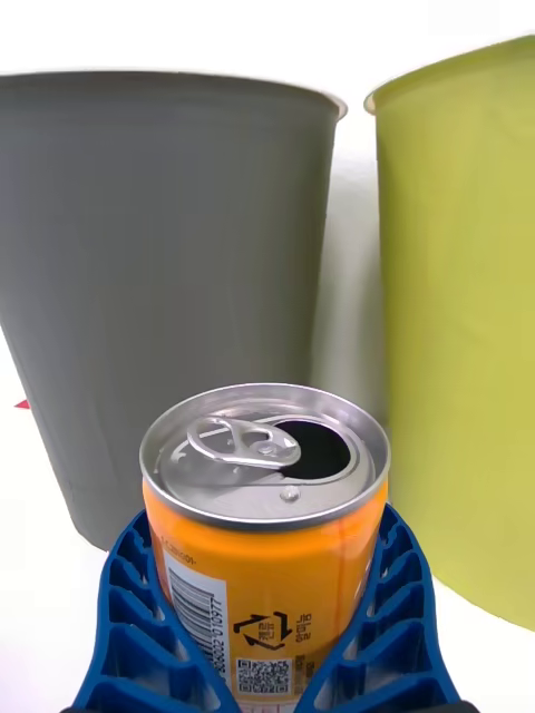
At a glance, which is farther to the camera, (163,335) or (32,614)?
(32,614)

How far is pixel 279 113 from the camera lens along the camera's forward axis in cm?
16.2

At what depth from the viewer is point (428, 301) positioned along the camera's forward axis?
7.13 inches

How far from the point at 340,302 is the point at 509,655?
0.242 m

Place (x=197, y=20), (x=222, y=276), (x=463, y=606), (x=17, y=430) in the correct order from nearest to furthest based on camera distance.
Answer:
1. (x=222, y=276)
2. (x=463, y=606)
3. (x=197, y=20)
4. (x=17, y=430)

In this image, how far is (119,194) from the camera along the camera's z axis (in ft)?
0.504

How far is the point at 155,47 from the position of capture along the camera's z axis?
319mm

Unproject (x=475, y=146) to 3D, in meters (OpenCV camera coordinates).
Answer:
(0.069, -0.070, 0.143)

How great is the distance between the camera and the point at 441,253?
168 mm

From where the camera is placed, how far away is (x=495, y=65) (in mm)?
130

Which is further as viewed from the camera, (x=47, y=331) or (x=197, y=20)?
(x=197, y=20)

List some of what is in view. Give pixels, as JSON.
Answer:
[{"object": "can", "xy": [264, 524]}]

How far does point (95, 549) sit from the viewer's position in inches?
10.02

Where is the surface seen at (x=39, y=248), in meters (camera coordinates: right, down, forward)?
(-0.087, -0.042, 0.167)

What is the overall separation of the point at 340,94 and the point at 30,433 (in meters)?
0.368

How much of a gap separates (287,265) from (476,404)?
101mm

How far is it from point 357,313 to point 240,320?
177 mm

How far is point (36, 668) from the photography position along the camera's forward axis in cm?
19.0
